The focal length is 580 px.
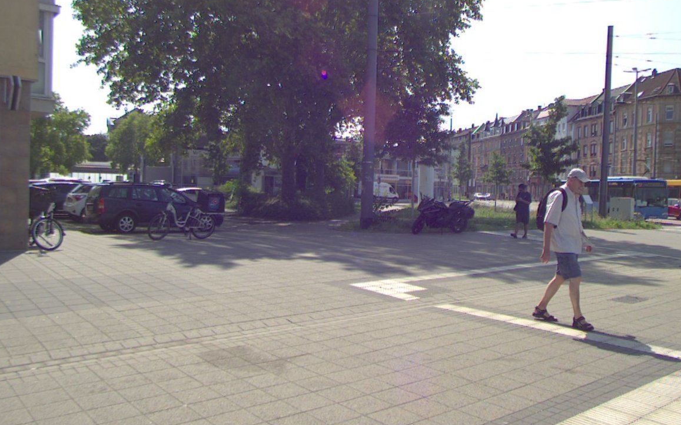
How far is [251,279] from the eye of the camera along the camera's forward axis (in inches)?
359

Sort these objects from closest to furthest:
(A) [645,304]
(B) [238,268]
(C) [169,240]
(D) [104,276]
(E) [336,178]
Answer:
1. (A) [645,304]
2. (D) [104,276]
3. (B) [238,268]
4. (C) [169,240]
5. (E) [336,178]

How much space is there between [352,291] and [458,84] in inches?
1083

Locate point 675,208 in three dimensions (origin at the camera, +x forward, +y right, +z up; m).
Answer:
(43.53, 25.10, 0.26)

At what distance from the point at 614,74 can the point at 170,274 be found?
28462mm

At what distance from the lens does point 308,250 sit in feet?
42.0

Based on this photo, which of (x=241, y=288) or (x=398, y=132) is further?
(x=398, y=132)

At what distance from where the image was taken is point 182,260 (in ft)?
35.2

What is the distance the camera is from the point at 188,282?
8.68m

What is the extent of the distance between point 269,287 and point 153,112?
86.1 feet

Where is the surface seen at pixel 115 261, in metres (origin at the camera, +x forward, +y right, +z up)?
(10.47, -4.02, -0.83)

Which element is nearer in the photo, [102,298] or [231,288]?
[102,298]

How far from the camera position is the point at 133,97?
108ft

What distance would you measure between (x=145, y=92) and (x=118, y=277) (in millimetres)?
26181

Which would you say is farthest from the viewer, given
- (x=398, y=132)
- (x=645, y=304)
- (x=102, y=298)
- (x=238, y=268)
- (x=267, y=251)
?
(x=398, y=132)

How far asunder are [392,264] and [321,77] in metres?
12.1

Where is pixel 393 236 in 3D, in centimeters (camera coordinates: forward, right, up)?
(1630, 148, -64)

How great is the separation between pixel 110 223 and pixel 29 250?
23.0 feet

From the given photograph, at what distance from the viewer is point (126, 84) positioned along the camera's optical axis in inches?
1217

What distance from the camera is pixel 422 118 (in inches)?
880

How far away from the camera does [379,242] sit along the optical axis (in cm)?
1481

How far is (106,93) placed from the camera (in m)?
29.8
